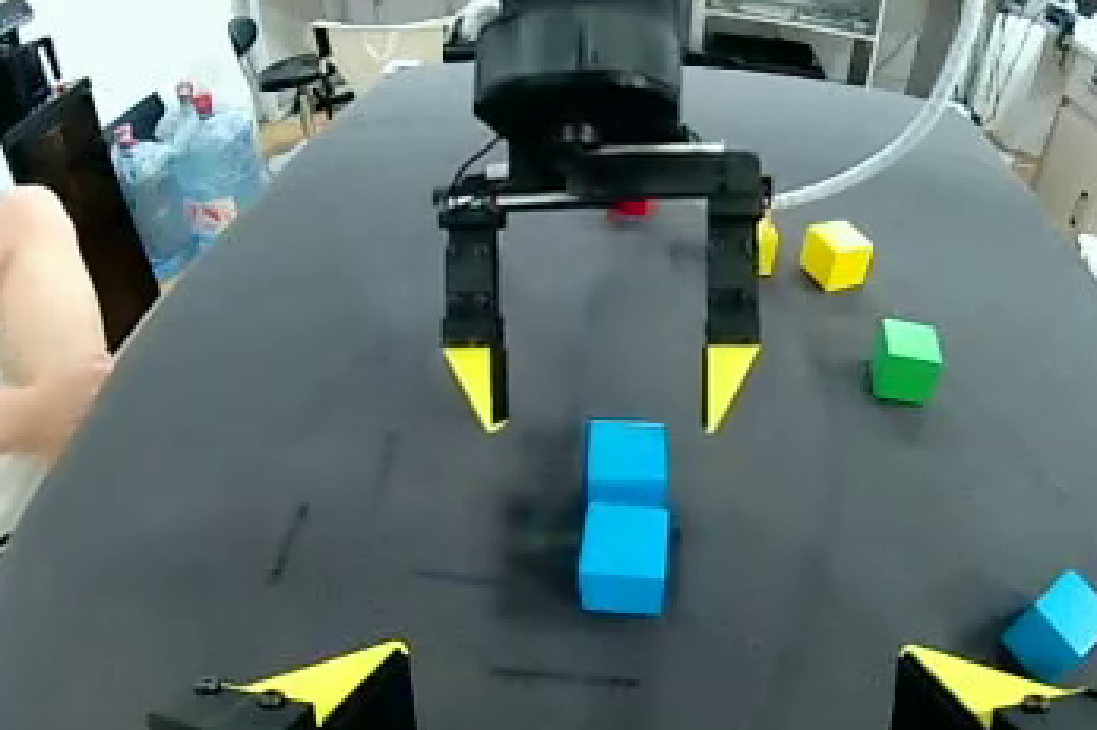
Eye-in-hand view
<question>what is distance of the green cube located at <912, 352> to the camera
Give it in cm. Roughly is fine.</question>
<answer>In camera coordinates, the green cube located at <912, 352> has a depth of 31 centimeters.</answer>
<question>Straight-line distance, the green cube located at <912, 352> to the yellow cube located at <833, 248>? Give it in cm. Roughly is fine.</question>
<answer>Measured point to point, the green cube located at <912, 352> and the yellow cube located at <833, 248> are 9 centimeters apart.</answer>
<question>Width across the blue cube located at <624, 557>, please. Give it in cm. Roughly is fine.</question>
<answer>The estimated width of the blue cube located at <624, 557> is 3 centimeters.</answer>
